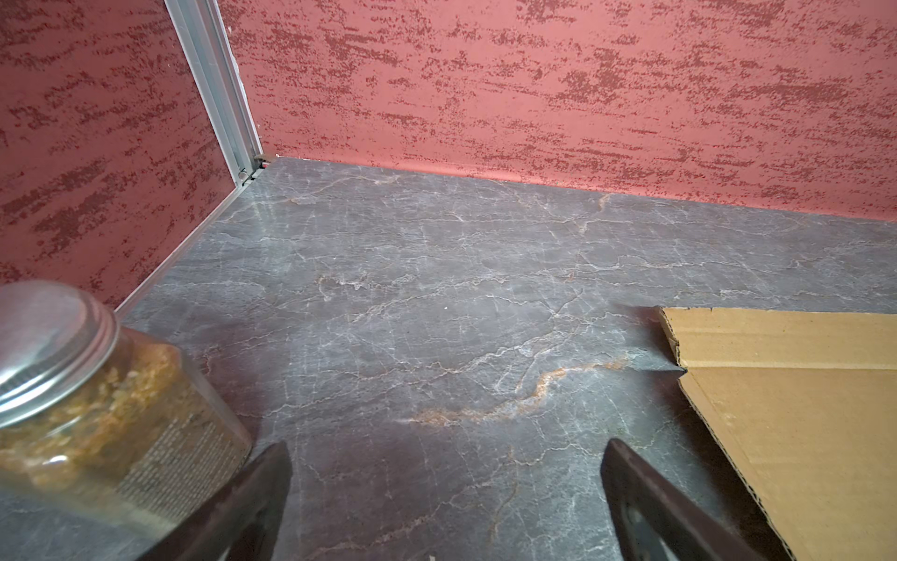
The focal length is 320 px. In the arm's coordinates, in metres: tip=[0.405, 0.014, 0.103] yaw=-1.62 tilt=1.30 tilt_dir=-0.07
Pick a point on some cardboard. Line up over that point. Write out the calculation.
Cardboard: at (789, 380)
Going straight down, the gripper lands at: (427, 537)
Gap right in the picture ≈ 0.269 m
Gap up in the picture ≈ 0.088 m
Picture right, in the arm's axes = (cos(yaw), sin(yaw)) = (cos(-1.62), sin(-1.62)) = (-0.049, -0.999)
Picture up, in the arm's axes = (-sin(yaw), cos(yaw)) = (0.999, -0.049)
Move = gap right × picture right + gap up × picture up = 0.269 × (-0.049, -0.999) + 0.088 × (0.999, -0.049) = (0.075, -0.273) m
Goal = tip + move = (0.405, 0.014) + (0.075, -0.273) = (0.480, -0.259) m
Distance to move = √(0.075² + (-0.273)²) = 0.283 m
Lined up before the move (within 0.02 m)? 0.283 ≥ 0.02, so no
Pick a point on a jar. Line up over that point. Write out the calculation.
Jar: at (123, 439)
Going straight down, the gripper lands at: (427, 537)
Gap right in the picture ≈ -0.106 m
Gap up in the picture ≈ 0.009 m
Picture right, in the arm's axes = (cos(yaw), sin(yaw)) = (cos(-1.62), sin(-1.62)) = (-0.049, -0.999)
Picture up, in the arm's axes = (-sin(yaw), cos(yaw)) = (0.999, -0.049)
Move = gap right × picture right + gap up × picture up = -0.106 × (-0.049, -0.999) + 0.009 × (0.999, -0.049) = (0.014, 0.105) m
Goal = tip + move = (0.405, 0.014) + (0.014, 0.105) = (0.419, 0.119) m
Distance to move = √(0.014² + 0.105²) = 0.106 m
Lined up before the move (within 0.02 m)? 0.106 ≥ 0.02, so no
